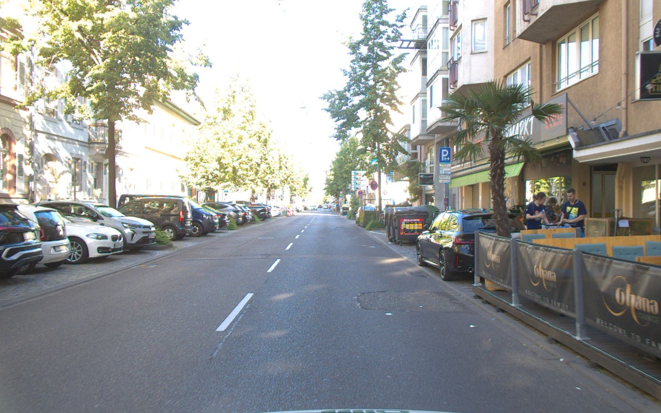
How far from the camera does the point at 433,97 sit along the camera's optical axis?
33010 millimetres

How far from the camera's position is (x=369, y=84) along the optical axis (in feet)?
119

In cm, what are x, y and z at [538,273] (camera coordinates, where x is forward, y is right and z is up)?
(690, 252, -84)

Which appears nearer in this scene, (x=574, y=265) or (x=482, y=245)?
(x=574, y=265)

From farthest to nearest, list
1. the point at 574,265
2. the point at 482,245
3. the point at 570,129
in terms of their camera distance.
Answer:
the point at 570,129 > the point at 482,245 > the point at 574,265

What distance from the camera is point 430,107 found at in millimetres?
33996

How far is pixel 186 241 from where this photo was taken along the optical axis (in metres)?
24.3

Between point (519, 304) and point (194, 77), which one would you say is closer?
point (519, 304)

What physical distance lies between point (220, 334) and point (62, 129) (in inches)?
896

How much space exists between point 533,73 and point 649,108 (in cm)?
755

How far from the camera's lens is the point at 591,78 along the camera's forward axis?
1554cm

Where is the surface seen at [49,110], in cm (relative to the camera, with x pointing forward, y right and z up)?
(2520, -1299, 398)

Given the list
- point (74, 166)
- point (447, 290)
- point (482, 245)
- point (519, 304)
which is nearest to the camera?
point (519, 304)

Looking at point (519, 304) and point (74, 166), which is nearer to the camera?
point (519, 304)

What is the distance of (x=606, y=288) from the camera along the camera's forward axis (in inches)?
209

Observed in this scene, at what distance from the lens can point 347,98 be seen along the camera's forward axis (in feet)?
119

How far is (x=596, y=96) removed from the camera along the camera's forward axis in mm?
15279

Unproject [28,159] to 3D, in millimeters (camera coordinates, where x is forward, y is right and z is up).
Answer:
(23013, -12723, 1723)

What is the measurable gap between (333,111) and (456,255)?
24.5 metres

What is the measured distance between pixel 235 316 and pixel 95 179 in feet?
84.6

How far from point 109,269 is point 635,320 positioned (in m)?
12.1

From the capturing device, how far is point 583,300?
5861 millimetres

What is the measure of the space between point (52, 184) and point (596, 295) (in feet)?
83.7
